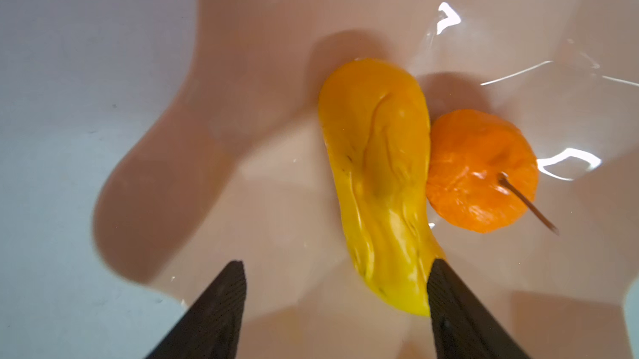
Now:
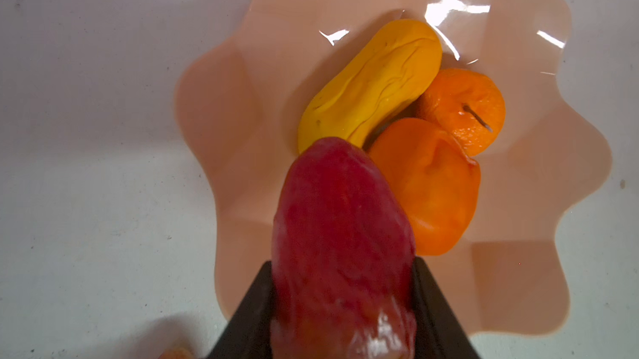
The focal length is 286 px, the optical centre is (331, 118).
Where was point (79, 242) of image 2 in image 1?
[61, 313]
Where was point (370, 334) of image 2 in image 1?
moved
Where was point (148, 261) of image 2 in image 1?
[142, 323]
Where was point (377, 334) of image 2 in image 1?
moved
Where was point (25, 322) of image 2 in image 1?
out of view
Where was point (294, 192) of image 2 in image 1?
moved
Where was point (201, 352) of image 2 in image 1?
out of view
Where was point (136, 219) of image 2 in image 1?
[118, 284]
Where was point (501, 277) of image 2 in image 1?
[548, 336]
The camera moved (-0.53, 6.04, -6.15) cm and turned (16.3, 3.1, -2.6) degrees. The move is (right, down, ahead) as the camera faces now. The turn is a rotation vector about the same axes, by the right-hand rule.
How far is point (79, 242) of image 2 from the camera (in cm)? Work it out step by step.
Same point in image 1: (61, 313)
Lens distortion: small, but non-square pixels can throw off triangulation
Depth ≈ 17.7 cm
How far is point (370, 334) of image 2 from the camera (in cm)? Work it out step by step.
Same point in image 1: it moved, so can't triangulate
Depth ≈ 6.8 cm
